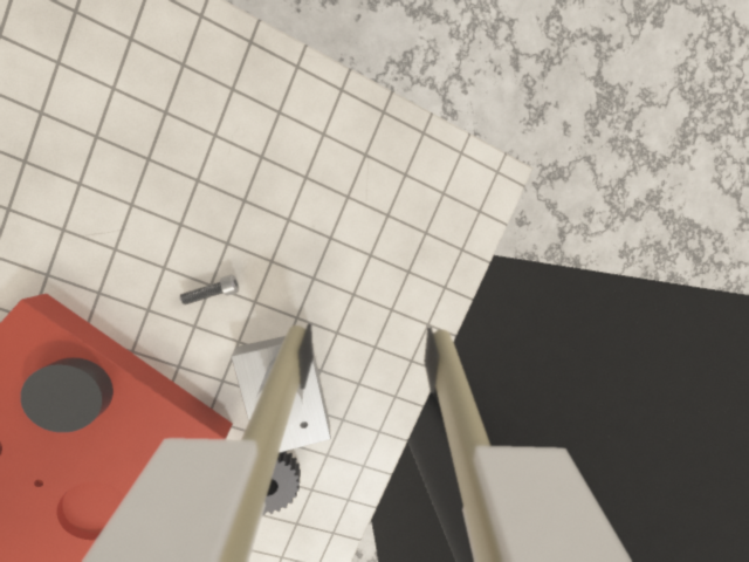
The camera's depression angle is 78 degrees.
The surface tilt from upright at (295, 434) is 90 degrees.
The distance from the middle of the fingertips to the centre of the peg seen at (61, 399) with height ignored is 17.0 centimeters.
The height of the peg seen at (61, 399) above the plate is 1.1 centimeters.
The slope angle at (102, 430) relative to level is 0 degrees.
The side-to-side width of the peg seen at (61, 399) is 4.1 centimeters.
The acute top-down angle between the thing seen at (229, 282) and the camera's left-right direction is 16 degrees.
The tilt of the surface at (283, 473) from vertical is 89 degrees.
